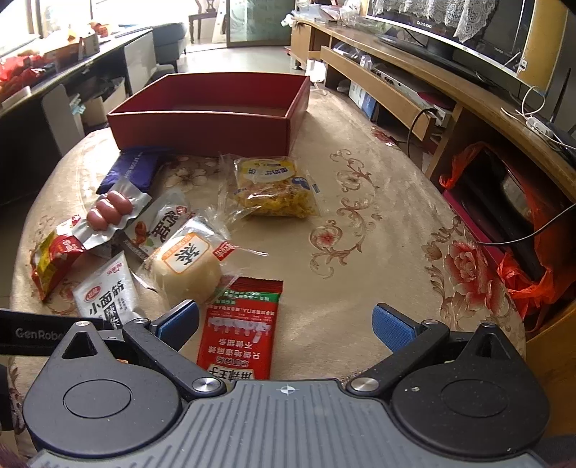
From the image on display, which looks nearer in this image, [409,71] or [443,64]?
[409,71]

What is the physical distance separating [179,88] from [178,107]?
1.52 inches

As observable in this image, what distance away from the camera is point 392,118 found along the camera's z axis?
2.428 ft

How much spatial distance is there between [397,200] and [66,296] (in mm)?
389

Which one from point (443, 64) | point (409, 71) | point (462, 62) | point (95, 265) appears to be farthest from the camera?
point (462, 62)

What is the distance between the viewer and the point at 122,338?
0.245 ft

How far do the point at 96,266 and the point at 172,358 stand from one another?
0.232m

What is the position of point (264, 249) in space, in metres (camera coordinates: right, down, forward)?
(-0.023, 0.007, 0.254)

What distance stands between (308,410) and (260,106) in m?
0.473

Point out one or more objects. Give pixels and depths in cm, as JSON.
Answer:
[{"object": "orange bag", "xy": [518, 252], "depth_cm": 35.6}, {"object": "table", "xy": [360, 252], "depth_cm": 25.8}, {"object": "empty red box", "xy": [202, 126], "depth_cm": 29.8}, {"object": "wrapped bun", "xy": [187, 265], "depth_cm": 19.0}, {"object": "wooden TV stand", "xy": [384, 86], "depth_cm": 52.5}, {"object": "sausage pack", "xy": [108, 211], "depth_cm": 23.3}]

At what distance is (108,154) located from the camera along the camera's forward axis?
1.133 feet

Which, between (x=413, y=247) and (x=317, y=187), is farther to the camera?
(x=317, y=187)

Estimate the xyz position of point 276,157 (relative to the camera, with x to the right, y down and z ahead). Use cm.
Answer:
(-1.4, -9.6, 29.3)

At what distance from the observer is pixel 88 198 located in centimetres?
28.5

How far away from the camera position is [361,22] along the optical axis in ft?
2.871

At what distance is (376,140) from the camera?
38.6cm

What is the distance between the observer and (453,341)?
76mm

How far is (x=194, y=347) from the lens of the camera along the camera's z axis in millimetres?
193
